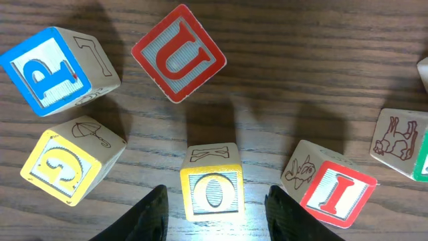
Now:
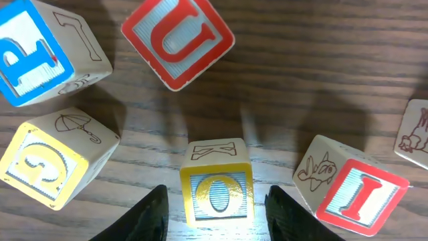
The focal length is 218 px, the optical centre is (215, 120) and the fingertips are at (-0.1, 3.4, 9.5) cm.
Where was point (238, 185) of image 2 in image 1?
[230, 184]
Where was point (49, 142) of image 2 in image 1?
[68, 147]
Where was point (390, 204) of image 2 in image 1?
[362, 200]
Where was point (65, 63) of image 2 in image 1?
[84, 80]
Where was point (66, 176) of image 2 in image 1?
[81, 176]
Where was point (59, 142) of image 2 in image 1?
[76, 147]
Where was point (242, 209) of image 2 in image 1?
[234, 204]
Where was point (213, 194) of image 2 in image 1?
[209, 192]
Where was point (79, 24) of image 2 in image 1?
[93, 44]
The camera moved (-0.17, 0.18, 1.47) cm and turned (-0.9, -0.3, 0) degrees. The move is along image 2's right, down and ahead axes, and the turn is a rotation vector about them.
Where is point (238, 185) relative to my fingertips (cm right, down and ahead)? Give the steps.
Same point in image 1: (230, 184)
Lens distortion: small
With the camera's turn undone = (230, 184) rotated by (0.9, 0.3, 0) degrees = (231, 180)
Shift in x = 231 − 238 = -7 px, too small to triangulate
Depth by eye ≈ 8.9 cm
Right of the camera = (x − centre x) × depth / focal length = (238 − 215) × 8.9 / 218 = 0.9 cm
Down from the camera = (y − centre y) × depth / focal length = (185 − 120) × 8.9 / 218 = 2.7 cm
From the fingertips = (right, down, depth) − fingertips = (0.9, 2.7, 8.9) − (-0.1, 3.4, 9.5) = (1.0, -0.7, -0.6) cm
Would closing now pinch that exact spot? yes
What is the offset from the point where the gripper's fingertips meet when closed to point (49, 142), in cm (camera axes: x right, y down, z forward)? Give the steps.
Same point in image 1: (68, 147)
Lens distortion: small
With the camera's turn undone = (68, 147) rotated by (0.9, 0.3, 0) degrees = (70, 143)
Shift in x = 70 − 49 = 21 px
Pixels from centre = 70 − 215 = -145 px
Depth = (focal length × move right − pixels from centre × move ahead) / shift = (218 × (-0.17) − (-145) × 1.47) / 21 = (-37.06 − (-213.15)) / 21 = 176.09 / 21 = 8.4 cm
Right of the camera = (x − centre x) × depth / focal length = (49 − 215) × 8.4 / 218 = -6.4 cm
Down from the camera = (y − centre y) × depth / focal length = (142 − 120) × 8.4 / 218 = 0.8 cm
From the fingertips = (right, down, depth) − fingertips = (-6.4, 0.8, 8.4) − (-0.1, 3.4, 9.5) = (-6.3, -2.6, -1.1) cm
Would closing now pinch that exact spot? no
